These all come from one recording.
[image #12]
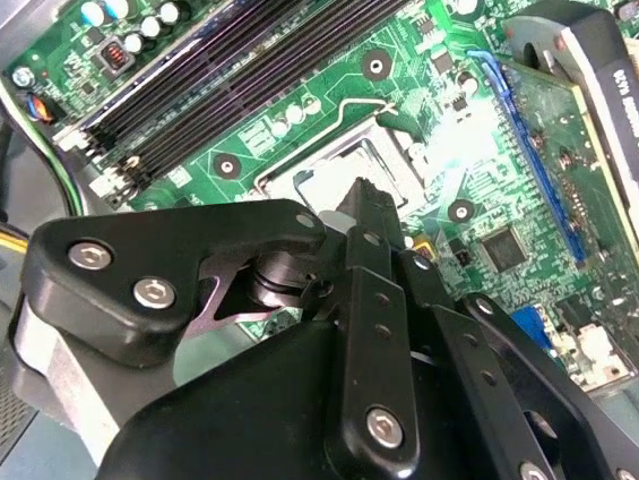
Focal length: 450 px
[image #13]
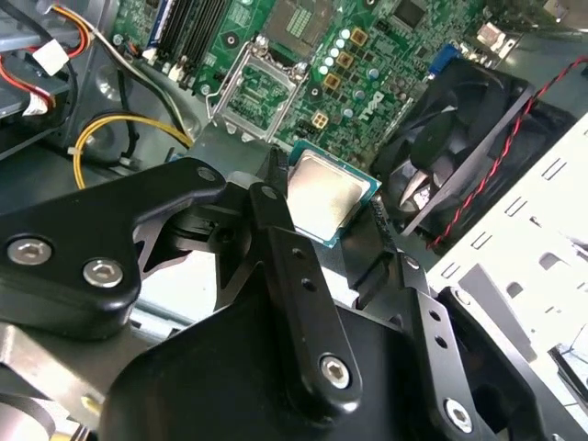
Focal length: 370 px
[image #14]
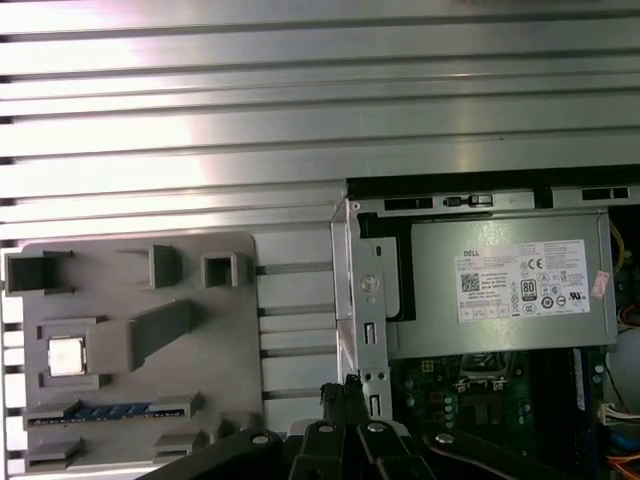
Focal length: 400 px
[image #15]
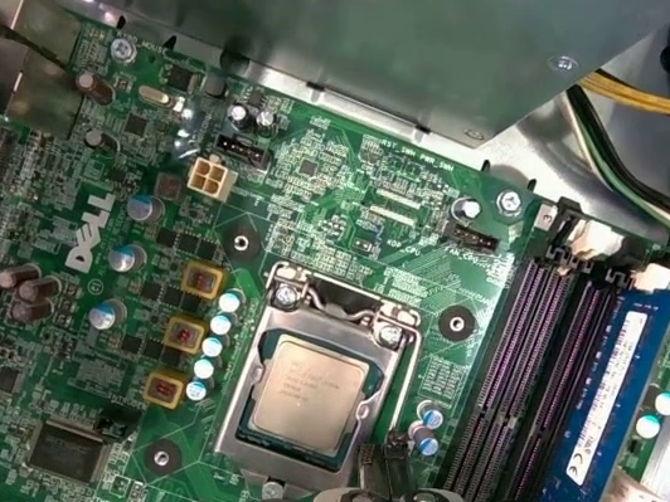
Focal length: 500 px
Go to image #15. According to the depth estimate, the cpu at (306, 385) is 157 millimetres from the camera.
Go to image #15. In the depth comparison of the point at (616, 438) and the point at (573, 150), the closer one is the point at (616, 438).
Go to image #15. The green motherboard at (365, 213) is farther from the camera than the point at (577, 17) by 82 millimetres.
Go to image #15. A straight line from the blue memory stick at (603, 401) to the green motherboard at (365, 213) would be 92 millimetres long.
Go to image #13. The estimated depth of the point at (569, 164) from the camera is 157 millimetres.
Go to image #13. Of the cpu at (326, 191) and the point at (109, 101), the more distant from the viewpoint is the point at (109, 101).
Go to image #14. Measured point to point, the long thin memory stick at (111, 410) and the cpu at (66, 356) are 64 millimetres apart.
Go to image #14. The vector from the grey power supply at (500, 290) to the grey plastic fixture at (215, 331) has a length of 255 millimetres.
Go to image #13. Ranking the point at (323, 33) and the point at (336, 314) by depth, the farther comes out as the point at (323, 33).
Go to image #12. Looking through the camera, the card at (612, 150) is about 114 millimetres away.
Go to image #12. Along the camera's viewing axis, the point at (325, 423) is 66 millimetres out.
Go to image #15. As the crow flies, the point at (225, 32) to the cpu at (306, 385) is 111 millimetres.
